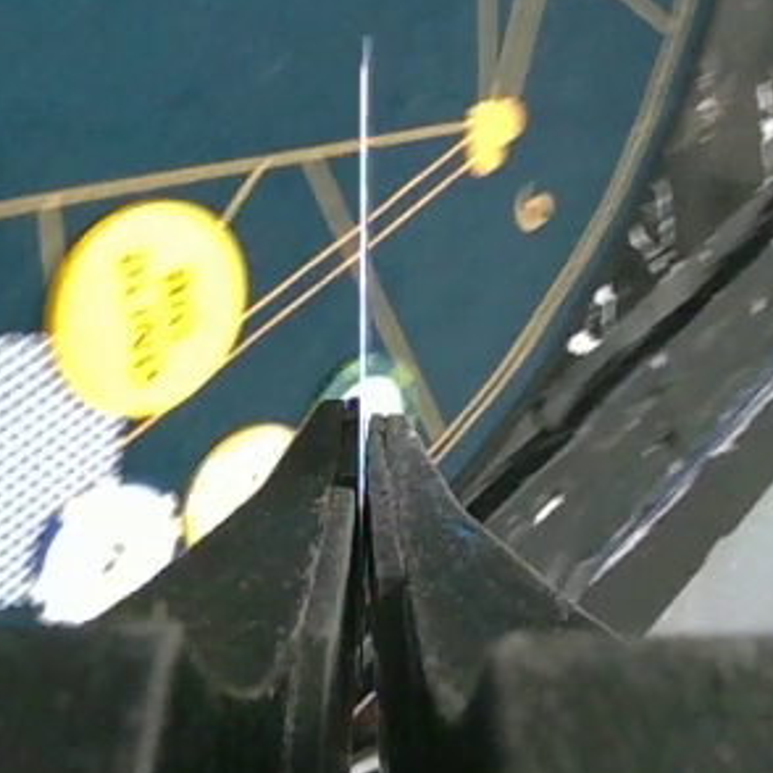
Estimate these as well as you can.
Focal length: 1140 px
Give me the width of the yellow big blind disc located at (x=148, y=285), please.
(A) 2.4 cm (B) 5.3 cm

B

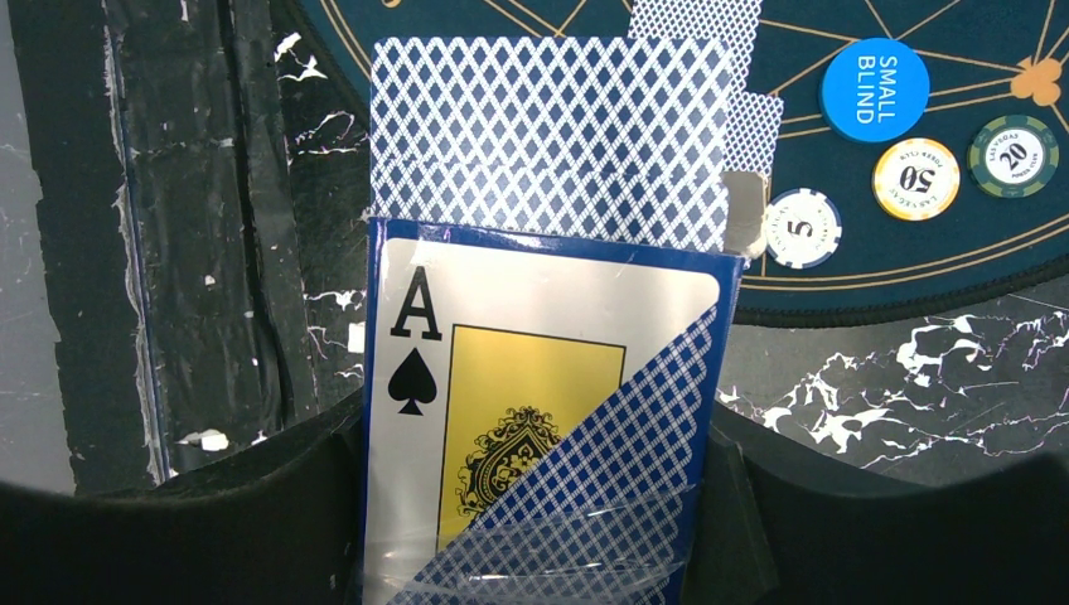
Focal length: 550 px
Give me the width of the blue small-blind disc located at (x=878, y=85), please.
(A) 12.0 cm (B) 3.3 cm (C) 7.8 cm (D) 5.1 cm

D

